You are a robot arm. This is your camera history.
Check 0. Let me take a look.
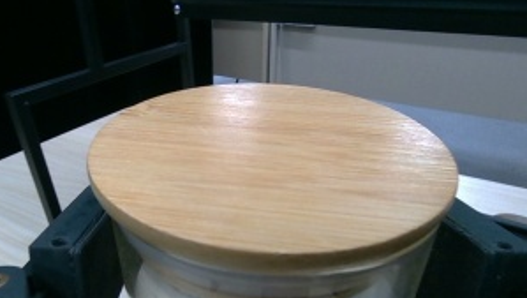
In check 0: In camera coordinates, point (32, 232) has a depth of 0.3 m.
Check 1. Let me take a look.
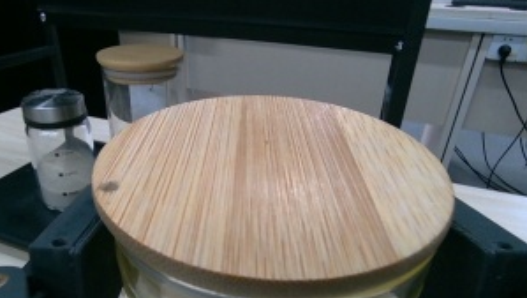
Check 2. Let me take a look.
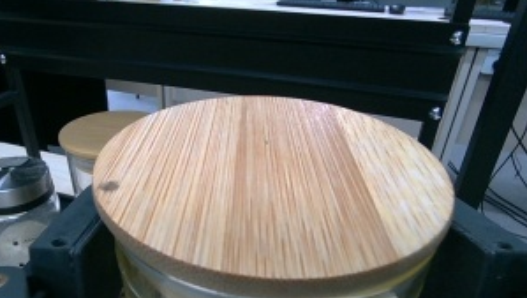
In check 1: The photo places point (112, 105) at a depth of 0.3 m.
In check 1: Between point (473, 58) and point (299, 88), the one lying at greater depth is point (299, 88).
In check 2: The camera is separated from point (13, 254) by 0.3 m.
